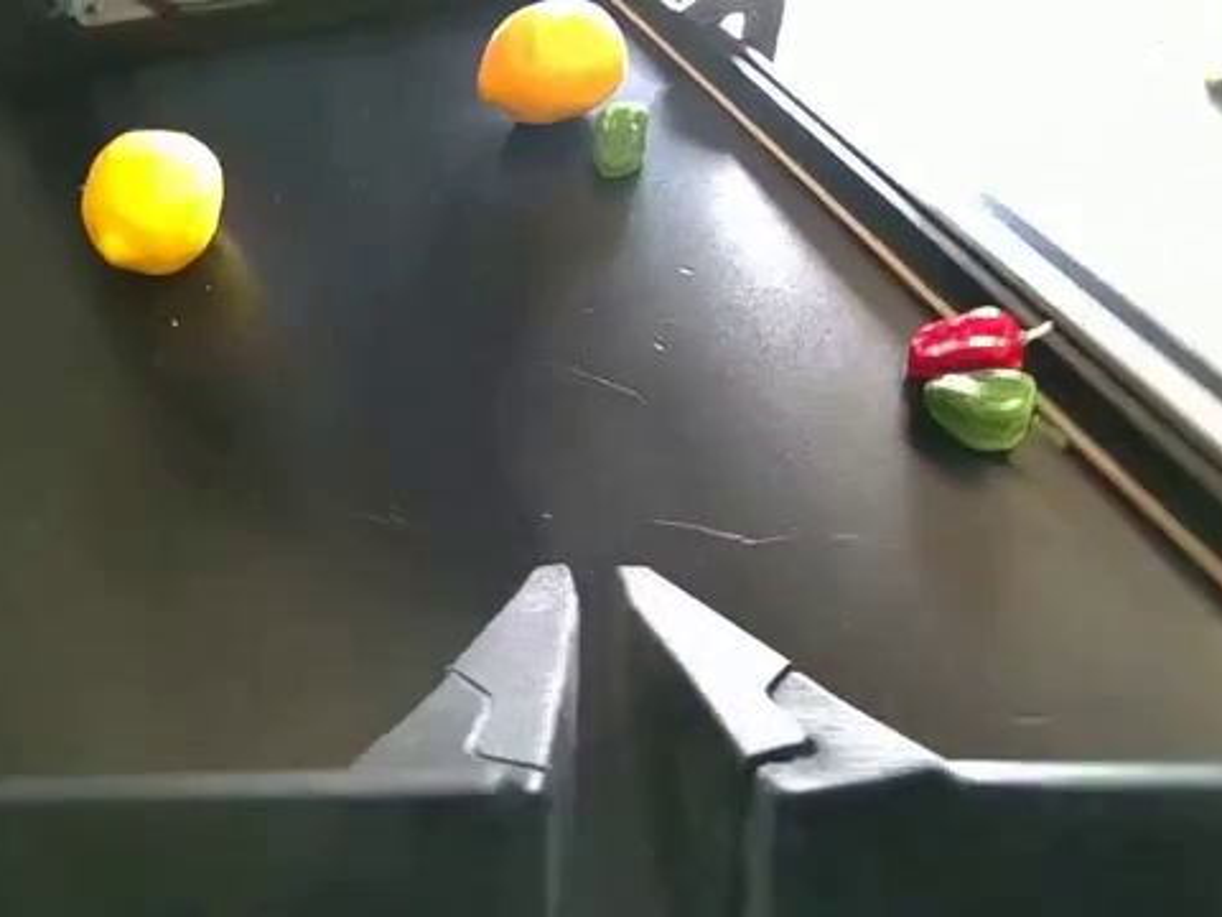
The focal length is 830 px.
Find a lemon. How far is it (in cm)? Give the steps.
Location: (151, 192)
Opposite edges: (152, 131), (152, 273)
Apparent size = 273 - 131 = 142 px
Actual size ≈ 5.9 cm
Distance = focal length × actual size / apparent size = 830 × 5.9 / 142 = 34.5 cm
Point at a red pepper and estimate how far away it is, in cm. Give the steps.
Location: (973, 342)
Opposite edges: (909, 348), (1046, 332)
Apparent size = √((1046 - 909)² + (348 - 332)²) = 138 px
Actual size ≈ 5.4 cm
Distance = focal length × actual size / apparent size = 830 × 5.4 / 138 = 32.5 cm
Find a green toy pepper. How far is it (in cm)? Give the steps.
Location: (978, 403)
Opposite edges: (980, 373), (980, 449)
Apparent size = 449 - 373 = 76 px
Actual size ≈ 2.8 cm
Distance = focal length × actual size / apparent size = 830 × 2.8 / 76 = 30.6 cm
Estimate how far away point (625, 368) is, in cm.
32.9
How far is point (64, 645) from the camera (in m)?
0.25
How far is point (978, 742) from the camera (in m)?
0.24
